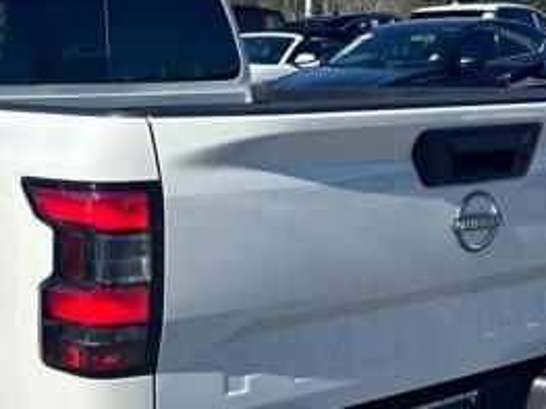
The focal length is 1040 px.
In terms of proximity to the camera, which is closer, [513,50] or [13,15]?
[13,15]

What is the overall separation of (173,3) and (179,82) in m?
0.33

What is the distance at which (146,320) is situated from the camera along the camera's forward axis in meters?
2.12

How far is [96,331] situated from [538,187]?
4.29ft

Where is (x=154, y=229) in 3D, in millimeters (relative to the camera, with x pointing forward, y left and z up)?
(2099, 240, -51)

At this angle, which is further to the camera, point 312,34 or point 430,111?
point 312,34

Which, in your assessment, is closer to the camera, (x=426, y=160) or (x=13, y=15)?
(x=426, y=160)

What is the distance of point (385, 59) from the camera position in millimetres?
11807

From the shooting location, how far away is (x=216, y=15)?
4.41 m

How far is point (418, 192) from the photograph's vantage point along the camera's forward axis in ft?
8.31

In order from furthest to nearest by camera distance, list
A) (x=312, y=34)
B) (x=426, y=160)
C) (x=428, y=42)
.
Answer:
(x=312, y=34), (x=428, y=42), (x=426, y=160)

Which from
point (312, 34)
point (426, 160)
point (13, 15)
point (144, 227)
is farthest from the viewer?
point (312, 34)

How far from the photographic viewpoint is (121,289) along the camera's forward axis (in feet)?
6.89

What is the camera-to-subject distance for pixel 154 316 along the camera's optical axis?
213 cm

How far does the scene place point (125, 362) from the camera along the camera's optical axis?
2.12 meters

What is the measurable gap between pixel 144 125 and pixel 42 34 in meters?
1.93

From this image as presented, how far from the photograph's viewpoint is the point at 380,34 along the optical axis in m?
12.5

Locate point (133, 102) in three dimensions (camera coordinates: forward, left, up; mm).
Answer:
(4002, 539, 396)

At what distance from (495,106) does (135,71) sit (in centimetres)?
178

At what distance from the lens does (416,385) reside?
266 cm

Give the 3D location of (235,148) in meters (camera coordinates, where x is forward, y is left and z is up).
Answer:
(2.19, 0.08, 0.12)

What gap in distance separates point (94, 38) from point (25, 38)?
0.29 meters

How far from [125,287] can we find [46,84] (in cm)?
191
